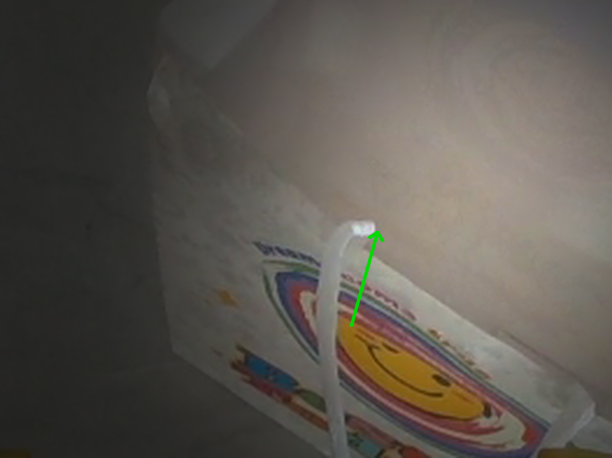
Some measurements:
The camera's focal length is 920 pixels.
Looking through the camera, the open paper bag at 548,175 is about 0.386 meters away.
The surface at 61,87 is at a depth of 0.550 meters.
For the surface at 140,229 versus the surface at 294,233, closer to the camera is the surface at 294,233.
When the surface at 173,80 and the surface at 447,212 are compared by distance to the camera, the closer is the surface at 173,80.
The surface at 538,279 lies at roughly 0.450 meters from the camera.
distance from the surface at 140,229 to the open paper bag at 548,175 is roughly 0.236 meters
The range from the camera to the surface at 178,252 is 0.351 meters.
